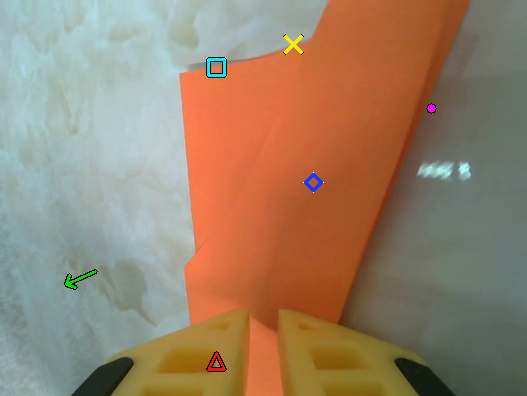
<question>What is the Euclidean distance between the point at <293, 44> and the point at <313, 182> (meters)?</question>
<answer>In the real scene, the point at <293, 44> and the point at <313, 182> are separated by 0.034 m, point to point.</answer>
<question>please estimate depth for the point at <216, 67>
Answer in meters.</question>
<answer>The depth of the point at <216, 67> is 0.092 m.</answer>
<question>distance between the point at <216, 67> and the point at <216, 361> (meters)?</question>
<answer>From the point at <216, 67> to the point at <216, 361> it is 0.075 m.</answer>
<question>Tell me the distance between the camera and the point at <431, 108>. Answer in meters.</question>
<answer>The depth of the point at <431, 108> is 0.063 m.</answer>
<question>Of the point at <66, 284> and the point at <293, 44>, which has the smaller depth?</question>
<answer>Checking the point at <66, 284> against the point at <293, 44>, the one with less depth is the point at <293, 44>.</answer>
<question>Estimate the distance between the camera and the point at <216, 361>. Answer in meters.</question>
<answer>In camera coordinates, the point at <216, 361> has a depth of 0.064 m.</answer>
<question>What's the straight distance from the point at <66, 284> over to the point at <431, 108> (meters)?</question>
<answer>Going straight from the point at <66, 284> to the point at <431, 108> covers 0.204 m.</answer>
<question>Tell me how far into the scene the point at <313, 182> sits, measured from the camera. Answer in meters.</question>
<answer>The point at <313, 182> appears at a camera distance of 0.078 m.</answer>
